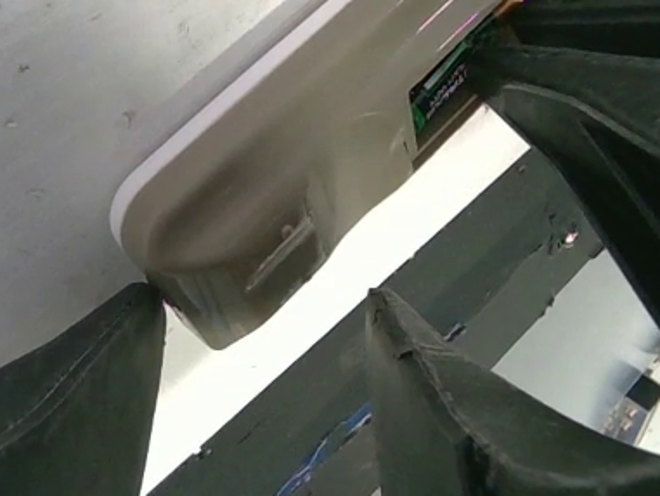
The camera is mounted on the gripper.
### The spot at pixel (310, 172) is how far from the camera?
Around 14 centimetres.

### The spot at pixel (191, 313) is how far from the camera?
Around 14 centimetres.

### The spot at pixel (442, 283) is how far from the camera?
Around 26 centimetres.

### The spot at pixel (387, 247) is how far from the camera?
Around 22 centimetres.

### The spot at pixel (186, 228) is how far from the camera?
Around 13 centimetres.

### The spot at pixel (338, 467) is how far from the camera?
Around 28 centimetres.

